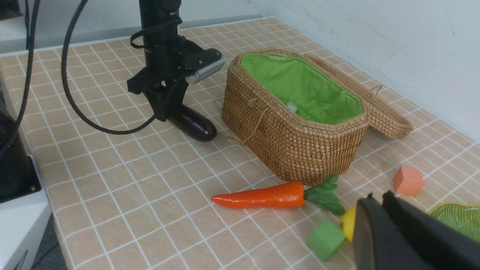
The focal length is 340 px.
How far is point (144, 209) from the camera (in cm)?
50.4
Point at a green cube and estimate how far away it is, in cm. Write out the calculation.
Position in the image: (327, 237)
Opposite edges: (314, 252), (337, 227)
Span in pixels = sqrt((337 - 314)**2 + (252 - 227)**2) = 34 px
Real span ~ 4.7 cm
Distance from the camera = focal length * real span / span in pixels = 340 * 4.7 / 34 = 47.0 cm
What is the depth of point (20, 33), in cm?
83.3
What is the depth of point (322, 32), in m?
1.045
